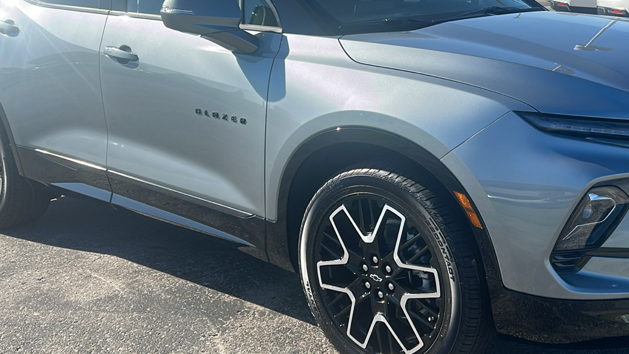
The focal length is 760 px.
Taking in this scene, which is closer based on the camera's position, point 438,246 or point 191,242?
point 438,246

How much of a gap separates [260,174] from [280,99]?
32cm

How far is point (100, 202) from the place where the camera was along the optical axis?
3901 mm

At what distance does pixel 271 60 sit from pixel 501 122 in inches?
41.1

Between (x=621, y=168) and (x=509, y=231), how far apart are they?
375 millimetres

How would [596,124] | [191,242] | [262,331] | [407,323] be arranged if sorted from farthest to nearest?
1. [191,242]
2. [262,331]
3. [407,323]
4. [596,124]

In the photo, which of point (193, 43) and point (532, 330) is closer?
point (532, 330)

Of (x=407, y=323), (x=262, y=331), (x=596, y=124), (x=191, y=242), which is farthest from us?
(x=191, y=242)

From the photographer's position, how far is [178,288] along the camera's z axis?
3.70 m

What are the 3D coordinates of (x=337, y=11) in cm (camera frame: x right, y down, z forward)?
(9, -67, 308)

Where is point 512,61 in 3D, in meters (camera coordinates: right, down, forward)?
(0.65, -0.38, 2.45)

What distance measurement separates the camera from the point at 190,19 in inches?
117

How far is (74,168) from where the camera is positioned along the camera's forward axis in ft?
13.0

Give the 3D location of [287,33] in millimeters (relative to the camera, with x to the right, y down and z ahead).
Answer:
(-107, -562, 2966)

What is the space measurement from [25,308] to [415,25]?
2158 mm

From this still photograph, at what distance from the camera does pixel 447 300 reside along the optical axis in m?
2.45

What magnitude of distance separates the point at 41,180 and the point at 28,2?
98 centimetres

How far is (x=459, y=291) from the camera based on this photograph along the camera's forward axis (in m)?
2.41

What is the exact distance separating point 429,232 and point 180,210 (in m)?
1.39

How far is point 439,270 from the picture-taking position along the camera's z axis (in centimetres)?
246

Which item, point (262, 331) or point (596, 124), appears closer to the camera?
point (596, 124)

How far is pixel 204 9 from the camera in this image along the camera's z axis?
2.95m

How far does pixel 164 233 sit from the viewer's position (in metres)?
4.50
